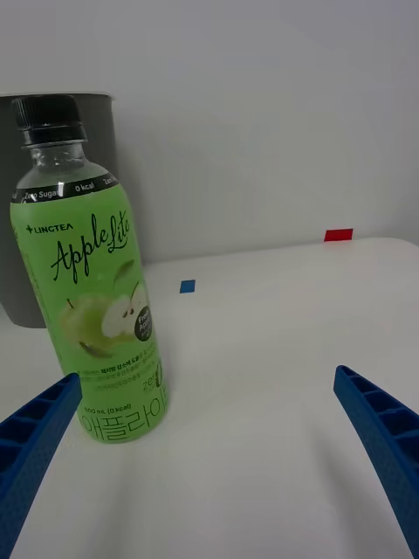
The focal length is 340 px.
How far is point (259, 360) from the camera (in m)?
0.290
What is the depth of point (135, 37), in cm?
41.4
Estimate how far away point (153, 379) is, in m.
0.223
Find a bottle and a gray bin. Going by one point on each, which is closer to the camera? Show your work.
Bottle: pixel (76, 236), depth ≈ 16.8 cm
Gray bin: pixel (17, 293), depth ≈ 36.2 cm
Comparison: 16.8 < 36.2
Closer to the camera: bottle
